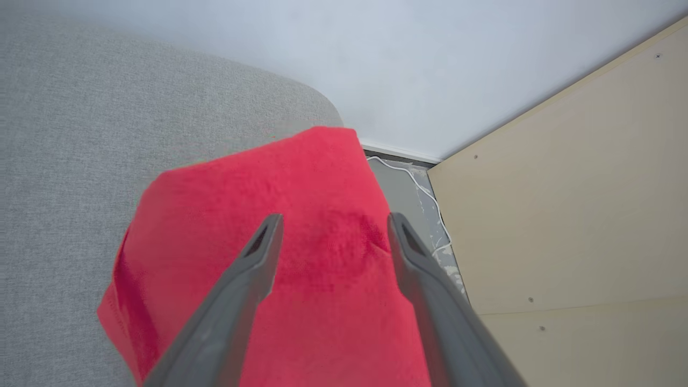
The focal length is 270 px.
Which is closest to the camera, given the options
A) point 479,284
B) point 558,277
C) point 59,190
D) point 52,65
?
point 59,190

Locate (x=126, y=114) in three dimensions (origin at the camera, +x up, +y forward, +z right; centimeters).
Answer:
(7.3, 24.3, -20.5)

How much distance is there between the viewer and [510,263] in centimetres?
74.8

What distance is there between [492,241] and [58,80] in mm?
942

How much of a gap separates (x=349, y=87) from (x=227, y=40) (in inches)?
10.56

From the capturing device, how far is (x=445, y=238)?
2.917ft

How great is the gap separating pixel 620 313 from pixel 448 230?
46.2 centimetres

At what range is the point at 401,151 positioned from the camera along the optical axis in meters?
0.909

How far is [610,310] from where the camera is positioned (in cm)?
57.0

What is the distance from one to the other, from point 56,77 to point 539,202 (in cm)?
94.7

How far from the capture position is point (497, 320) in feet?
2.462

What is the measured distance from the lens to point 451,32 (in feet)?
1.730

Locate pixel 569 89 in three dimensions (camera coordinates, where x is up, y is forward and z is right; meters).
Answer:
(0.280, 0.701, 0.616)

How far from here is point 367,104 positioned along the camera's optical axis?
2.213 ft

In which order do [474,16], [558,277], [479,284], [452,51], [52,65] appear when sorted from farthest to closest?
[479,284]
[558,277]
[452,51]
[474,16]
[52,65]

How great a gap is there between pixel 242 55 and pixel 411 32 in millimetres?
327

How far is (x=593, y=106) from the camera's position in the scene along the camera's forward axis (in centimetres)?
65.5

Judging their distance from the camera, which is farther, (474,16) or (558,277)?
(558,277)

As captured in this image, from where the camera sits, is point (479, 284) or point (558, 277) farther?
point (479, 284)

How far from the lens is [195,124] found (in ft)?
0.912

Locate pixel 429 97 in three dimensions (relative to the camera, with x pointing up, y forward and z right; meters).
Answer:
(0.249, 0.692, 0.226)

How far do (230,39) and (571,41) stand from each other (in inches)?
29.56
